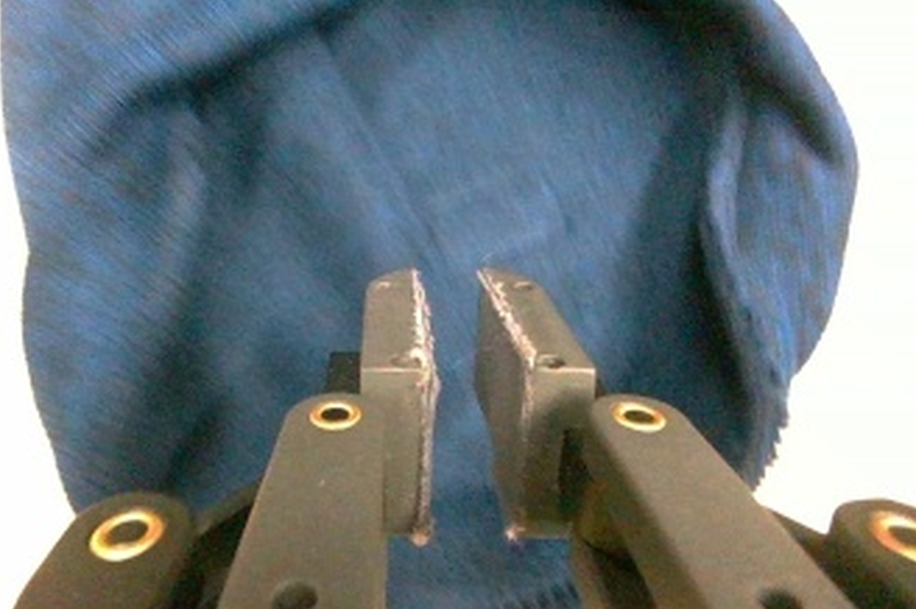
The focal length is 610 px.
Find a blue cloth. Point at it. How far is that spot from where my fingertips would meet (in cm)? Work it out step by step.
Where the fingertips would meet: pixel (448, 322), depth: about 11.4 cm
Blue cloth: pixel (311, 118), depth: about 16.2 cm
Ahead = object depth - fingertip depth = 16.2 - 11.4 = 4.8 cm
Right of the fingertips: about -3.2 cm
Down from the fingertips: about -5.1 cm
Total distance = sqrt(ahead^2 + right^2 + down^2) = sqrt(4.8^2 + (-3.2)^2 + (-5.1)^2) = 7.7 cm
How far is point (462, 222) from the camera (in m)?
0.164
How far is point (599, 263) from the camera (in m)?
0.165
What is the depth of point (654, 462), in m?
0.065
